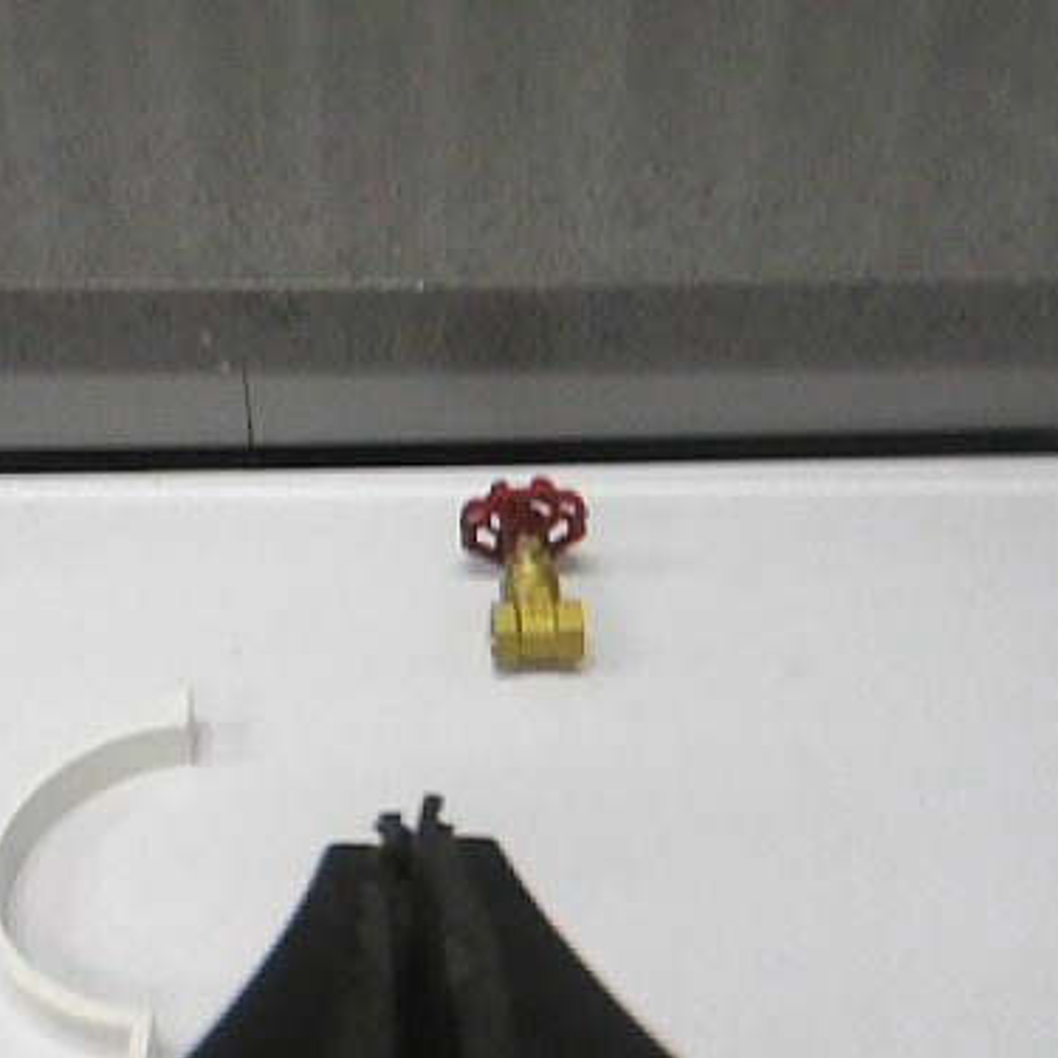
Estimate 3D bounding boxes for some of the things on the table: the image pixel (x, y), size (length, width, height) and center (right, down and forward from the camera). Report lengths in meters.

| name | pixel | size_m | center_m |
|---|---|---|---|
| brass valve | [534, 624] | [0.070, 0.045, 0.037] | [-0.002, 0.019, 0.537] |

